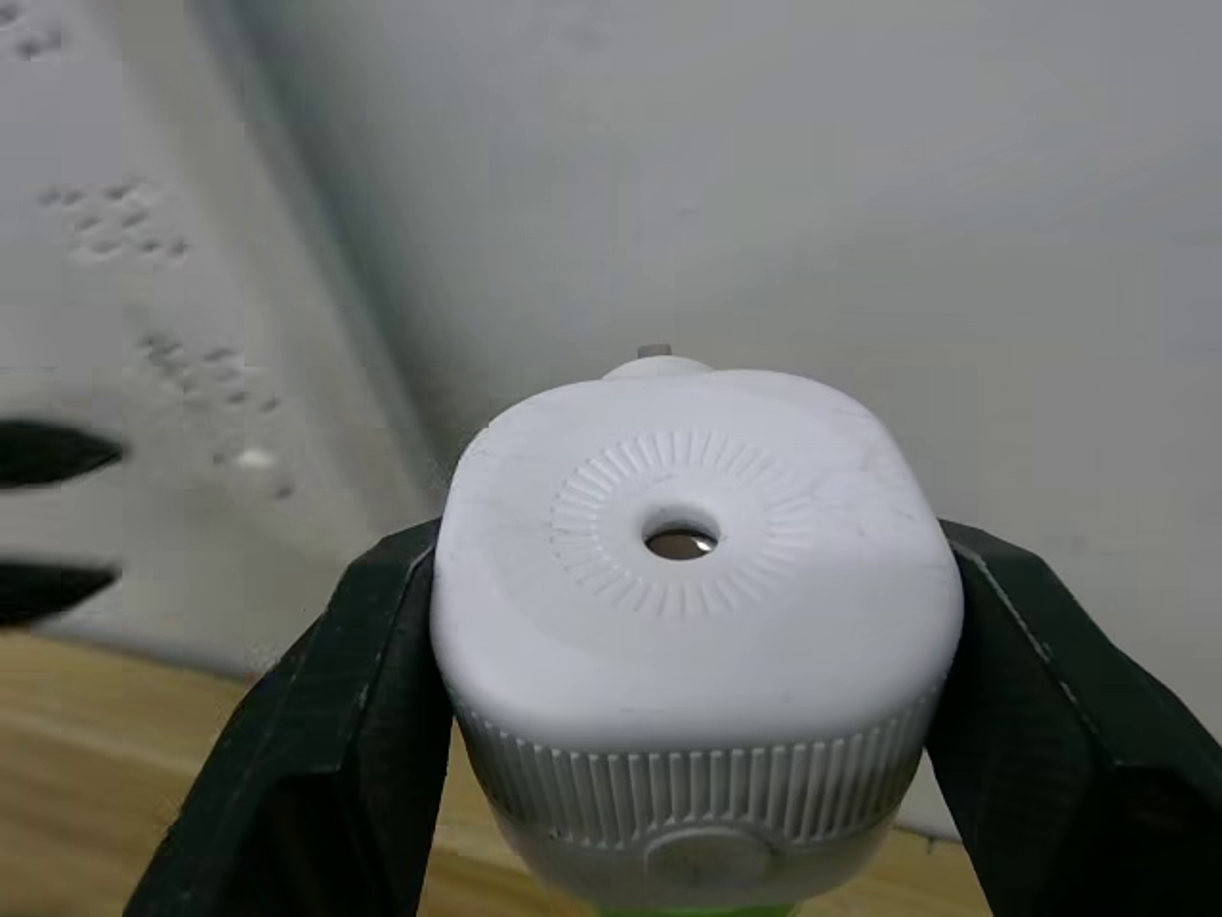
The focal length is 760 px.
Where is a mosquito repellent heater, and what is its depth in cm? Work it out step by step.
Pixel: (697, 600)
Endpoints: (434, 632), (957, 632)
Apparent size = 957 - 434 = 523 px
True size ~ 5.0 cm
Distance = focal length * true size / apparent size = 760 * 5.0 / 523 = 7.3 cm
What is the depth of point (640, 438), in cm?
9.3
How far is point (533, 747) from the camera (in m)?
0.067
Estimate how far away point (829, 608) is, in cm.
7.1
